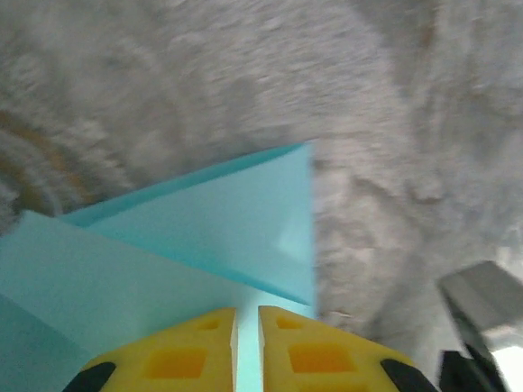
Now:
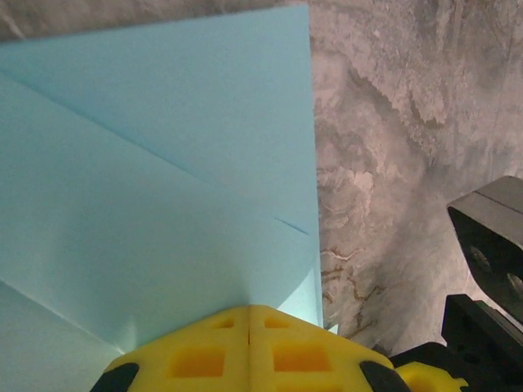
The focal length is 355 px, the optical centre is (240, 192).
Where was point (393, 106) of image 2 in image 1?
[391, 194]
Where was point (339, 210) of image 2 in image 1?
[345, 279]
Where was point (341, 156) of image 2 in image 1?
[346, 239]
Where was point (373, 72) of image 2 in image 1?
[374, 173]
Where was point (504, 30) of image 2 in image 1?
[499, 112]
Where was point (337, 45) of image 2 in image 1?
[343, 161]
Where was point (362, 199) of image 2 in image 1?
[365, 269]
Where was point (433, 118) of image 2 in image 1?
[429, 196]
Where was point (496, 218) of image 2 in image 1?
[469, 294]
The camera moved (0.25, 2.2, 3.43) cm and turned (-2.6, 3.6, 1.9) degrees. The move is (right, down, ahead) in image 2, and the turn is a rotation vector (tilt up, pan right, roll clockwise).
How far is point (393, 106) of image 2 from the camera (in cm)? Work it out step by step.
In image 1: (391, 194)
Lens distortion: small
Without the rotation = (391, 194) rotated by (2.6, -3.6, -1.9) degrees = (365, 173)
Parallax in y = 173 - 106 = 67 px
Pixels from centre = 173 - 192 = -19 px
Depth = (focal length * move down - pixels from centre * move ahead) / parallax = (355 * 2.2 - (-19) * 3.43) / 67 = (781 - (-65.17)) / 67 = 846.17 / 67 = 12.6 cm
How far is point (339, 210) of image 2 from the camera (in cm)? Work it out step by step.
In image 1: (345, 279)
Lens distortion: small
Without the rotation = (345, 279) rotated by (2.6, -3.6, -1.9) degrees = (323, 258)
Parallax in y = 258 - 210 = 48 px
Pixels from centre = 258 - 192 = 66 px
Depth = (focal length * move down - pixels from centre * move ahead) / parallax = (355 * 2.2 - 66 * 3.43) / 48 = (781 - 226.38) / 48 = 554.62 / 48 = 11.6 cm
